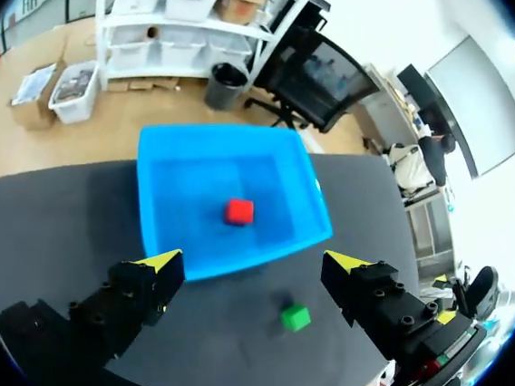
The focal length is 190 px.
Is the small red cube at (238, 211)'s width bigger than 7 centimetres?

no

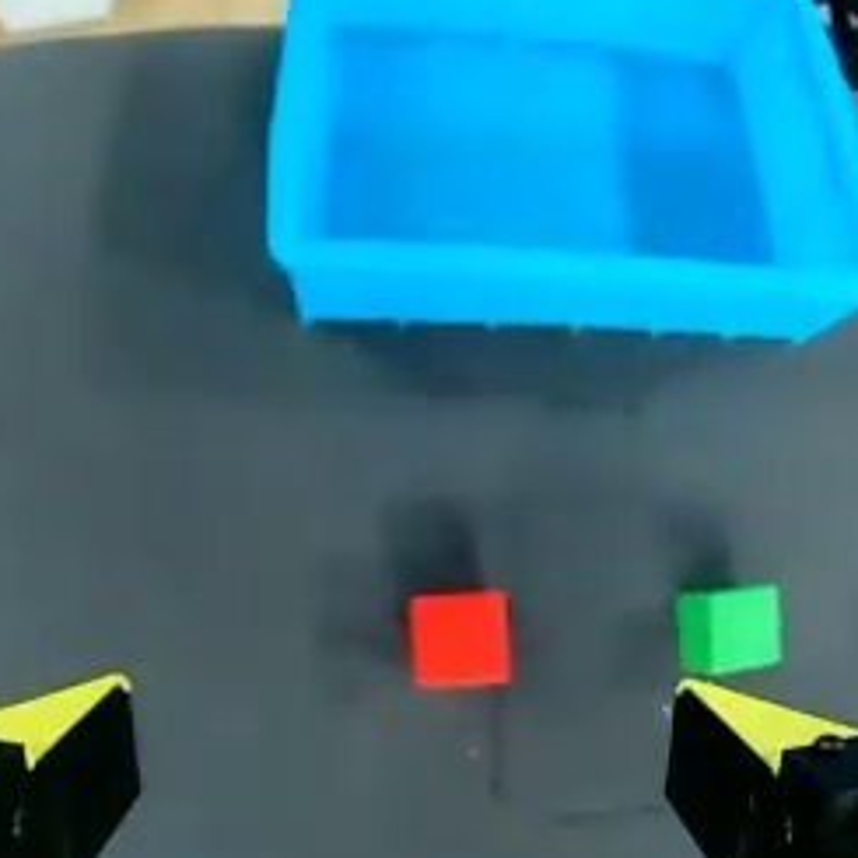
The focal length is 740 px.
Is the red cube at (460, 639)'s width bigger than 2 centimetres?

yes

